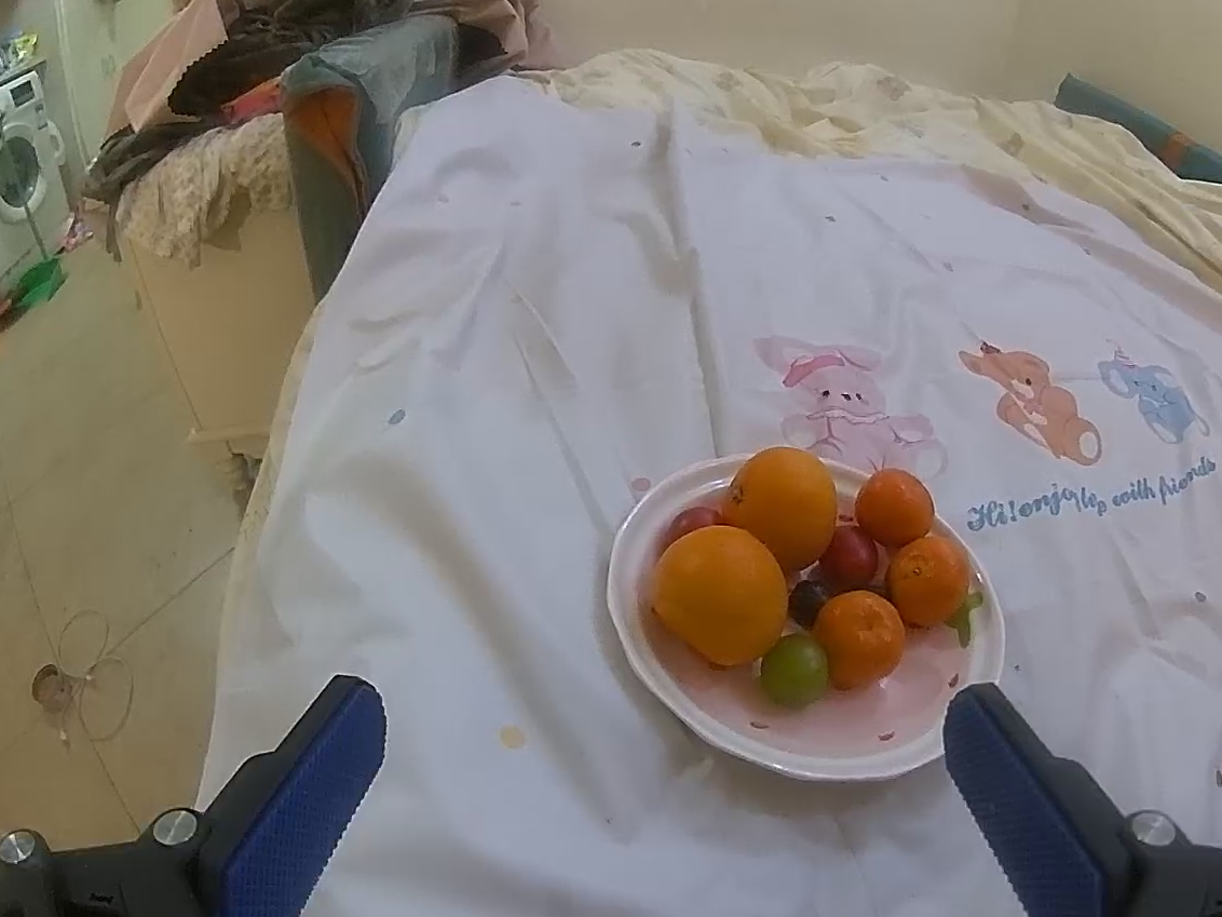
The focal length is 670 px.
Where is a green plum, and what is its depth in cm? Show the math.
Location: (791, 670)
Edge pixels: (769, 699), (820, 648)
Span in pixels = sqrt((820 - 769)^2 + (699 - 648)^2) = 72 px
Physical span: about 3.2 cm
Depth = focal length * physical span / span in pixels = 670 * 3.2 / 72 = 29.8 cm
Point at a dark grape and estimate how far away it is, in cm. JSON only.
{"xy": [808, 603], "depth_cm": 32.2}
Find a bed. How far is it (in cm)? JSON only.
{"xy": [552, 408], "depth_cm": 38.9}
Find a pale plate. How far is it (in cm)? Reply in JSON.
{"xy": [811, 754], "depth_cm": 25.4}
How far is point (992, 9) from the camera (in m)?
1.269
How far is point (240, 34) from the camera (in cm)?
54.8
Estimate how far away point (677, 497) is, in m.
0.347
